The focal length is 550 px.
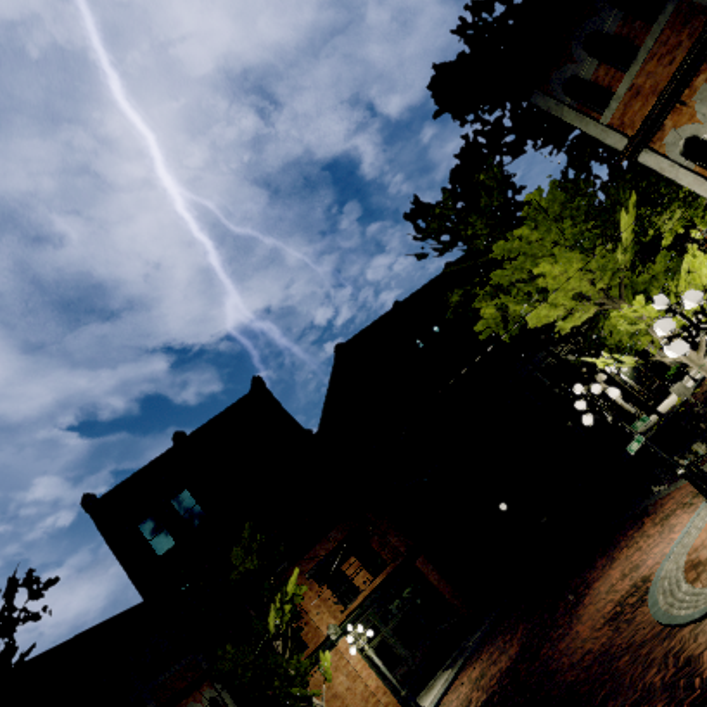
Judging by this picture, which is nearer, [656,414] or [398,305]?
[656,414]

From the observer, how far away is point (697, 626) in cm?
1015

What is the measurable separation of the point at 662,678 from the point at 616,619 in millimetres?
3932

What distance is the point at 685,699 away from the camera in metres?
8.73

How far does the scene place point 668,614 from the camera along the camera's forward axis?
443 inches

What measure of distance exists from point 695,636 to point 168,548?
20.9 m

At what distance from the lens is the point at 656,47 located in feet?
37.7

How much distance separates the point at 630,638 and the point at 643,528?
237 inches

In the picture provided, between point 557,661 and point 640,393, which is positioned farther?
point 640,393

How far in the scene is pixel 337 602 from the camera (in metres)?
24.1

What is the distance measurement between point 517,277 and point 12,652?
14860 millimetres

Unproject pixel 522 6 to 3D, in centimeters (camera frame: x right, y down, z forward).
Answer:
(362, -763, 1223)

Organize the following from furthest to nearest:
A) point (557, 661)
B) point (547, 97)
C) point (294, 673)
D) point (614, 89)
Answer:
point (294, 673) → point (557, 661) → point (547, 97) → point (614, 89)

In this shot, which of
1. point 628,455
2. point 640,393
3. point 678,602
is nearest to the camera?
point 678,602

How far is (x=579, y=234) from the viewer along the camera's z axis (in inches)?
584

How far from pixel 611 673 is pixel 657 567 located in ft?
11.1

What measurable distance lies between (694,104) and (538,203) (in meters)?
3.47

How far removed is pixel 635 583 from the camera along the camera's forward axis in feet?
46.8

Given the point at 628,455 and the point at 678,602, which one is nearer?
the point at 678,602

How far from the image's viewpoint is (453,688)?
20741 millimetres

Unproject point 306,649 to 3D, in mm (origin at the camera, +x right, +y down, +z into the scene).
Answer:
(-2132, 12289, 23823)

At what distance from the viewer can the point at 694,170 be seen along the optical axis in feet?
40.4

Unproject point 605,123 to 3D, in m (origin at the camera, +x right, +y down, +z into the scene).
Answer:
(5.51, -5.17, 12.85)
